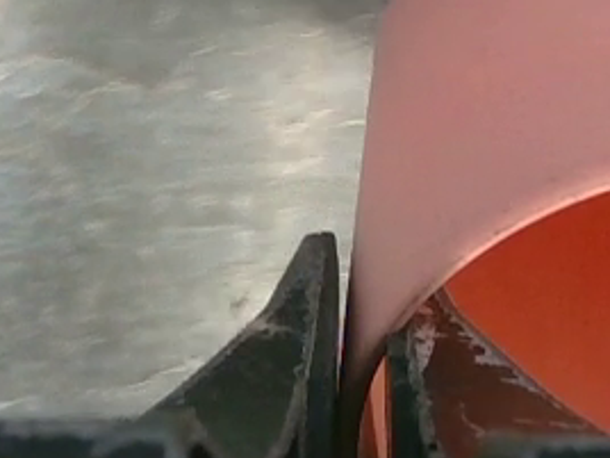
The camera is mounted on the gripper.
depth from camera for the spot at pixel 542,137 About 10 cm.
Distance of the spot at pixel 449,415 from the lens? It's roughly 8 cm from the lens.
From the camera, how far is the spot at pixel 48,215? 26 cm, roughly.
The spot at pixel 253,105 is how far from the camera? Roughly 25 cm.
